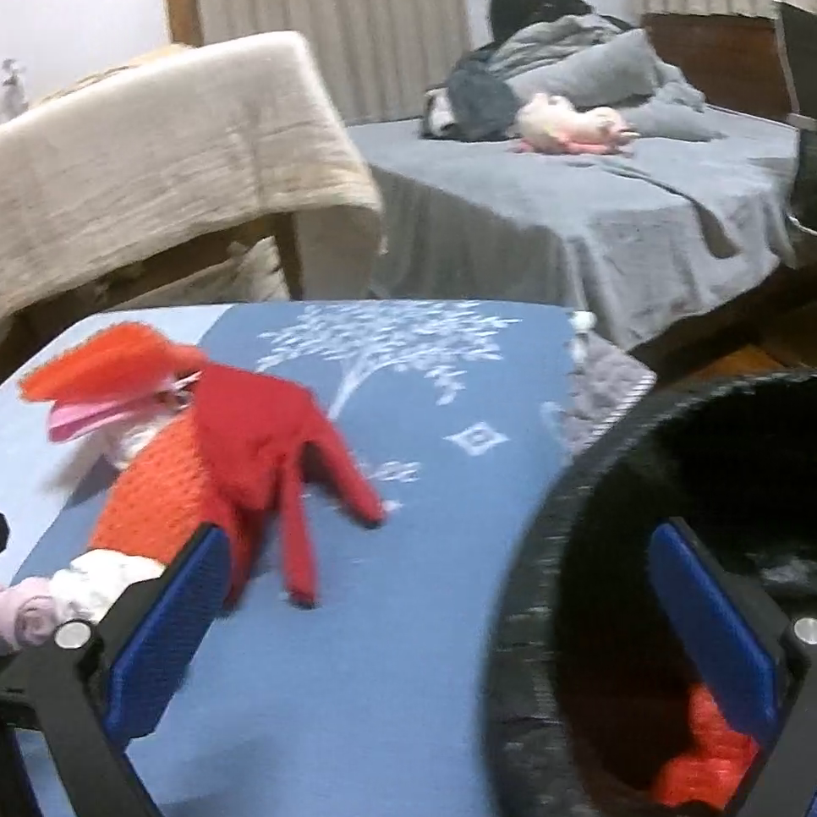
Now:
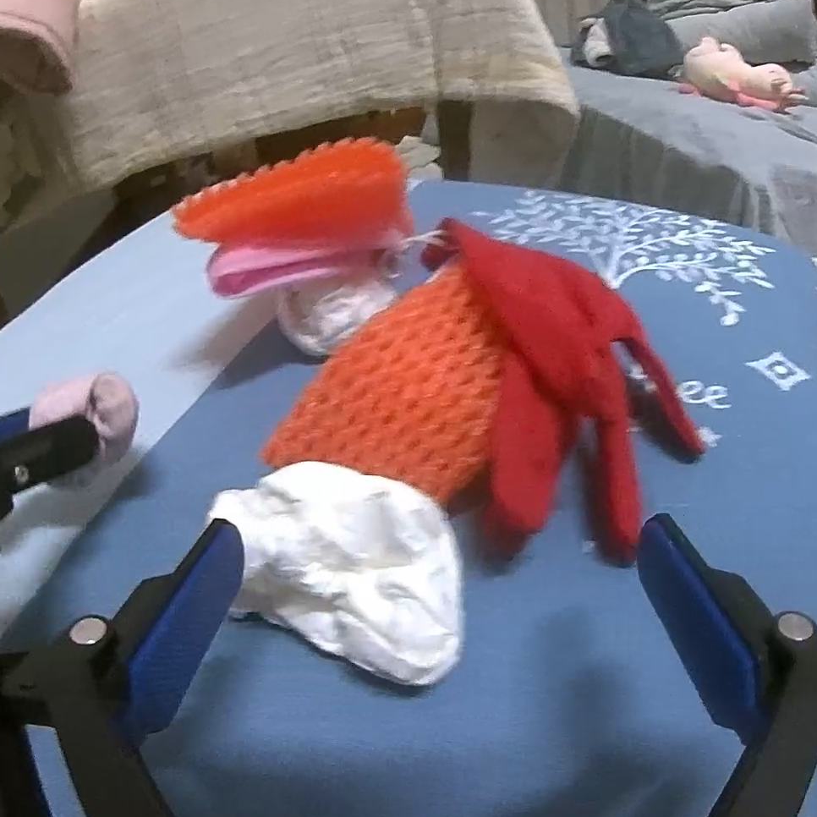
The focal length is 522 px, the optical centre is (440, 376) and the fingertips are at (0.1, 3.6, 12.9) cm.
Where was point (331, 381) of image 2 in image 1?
[116, 498]
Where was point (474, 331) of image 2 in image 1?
[195, 455]
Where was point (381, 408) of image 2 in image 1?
[142, 513]
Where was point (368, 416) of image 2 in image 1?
[136, 519]
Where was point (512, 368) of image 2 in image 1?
[208, 480]
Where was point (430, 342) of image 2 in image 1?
[168, 466]
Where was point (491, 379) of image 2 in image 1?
[201, 488]
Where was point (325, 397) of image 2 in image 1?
[114, 509]
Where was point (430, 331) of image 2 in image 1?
[170, 458]
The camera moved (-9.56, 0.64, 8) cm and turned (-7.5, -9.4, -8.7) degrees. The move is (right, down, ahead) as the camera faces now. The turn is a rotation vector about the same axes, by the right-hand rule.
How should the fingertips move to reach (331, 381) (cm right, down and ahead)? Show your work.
In image 1: (116, 498)
Lens distortion: too large to triangulate
Estimated depth ~ 17.8 cm
Right of the camera = (x - centre x) * depth / focal length = (331 - 440) * 17.8 / 522 = -3.7 cm
Down from the camera = (y - centre y) * depth / focal length = (381 - 376) * 17.8 / 522 = 0.2 cm
From the fingertips = (right, down, depth) - fingertips = (-3.7, 0.2, 17.8) - (0.1, 3.6, 12.9) = (-3.8, -3.4, 4.9) cm
Would closing now pinch that exact spot? no
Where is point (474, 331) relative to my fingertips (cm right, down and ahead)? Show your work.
In image 1: (195, 455)
Lens distortion: too large to triangulate
Estimated depth ~ 17.8 cm
Right of the camera = (x - centre x) * depth / focal length = (474 - 440) * 17.8 / 522 = 1.2 cm
Down from the camera = (y - centre y) * depth / focal length = (331 - 376) * 17.8 / 522 = -1.5 cm
From the fingertips = (right, down, depth) - fingertips = (1.2, -1.5, 17.8) - (0.1, 3.6, 12.9) = (1.1, -5.1, 4.9) cm
Would closing now pinch that exact spot? no
